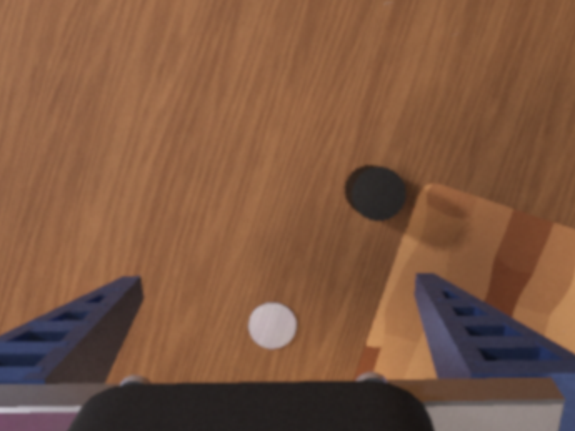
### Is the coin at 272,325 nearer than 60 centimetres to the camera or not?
yes

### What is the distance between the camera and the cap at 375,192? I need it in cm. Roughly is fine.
Its depth is about 22 centimetres.

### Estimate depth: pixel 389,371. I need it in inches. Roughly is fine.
Roughly 10 inches.

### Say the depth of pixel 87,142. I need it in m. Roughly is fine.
Around 0.24 metres.

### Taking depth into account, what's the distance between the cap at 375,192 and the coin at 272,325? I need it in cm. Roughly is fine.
Looks like 9 centimetres.

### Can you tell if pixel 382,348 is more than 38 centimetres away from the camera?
no

